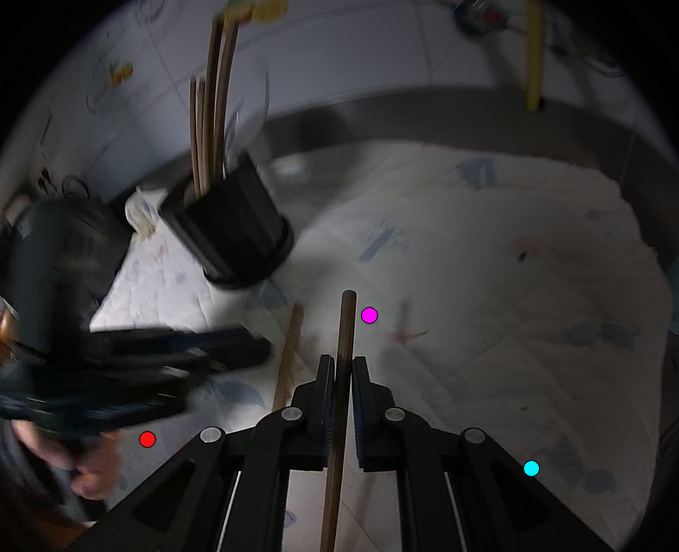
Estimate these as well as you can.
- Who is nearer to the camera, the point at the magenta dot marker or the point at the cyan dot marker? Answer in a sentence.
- Looking at the point at the magenta dot marker and the point at the cyan dot marker, what sits nearer the lens is the point at the cyan dot marker.
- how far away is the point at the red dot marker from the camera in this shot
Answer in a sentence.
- The distance from the camera to the point at the red dot marker comes out to 17.5 cm.
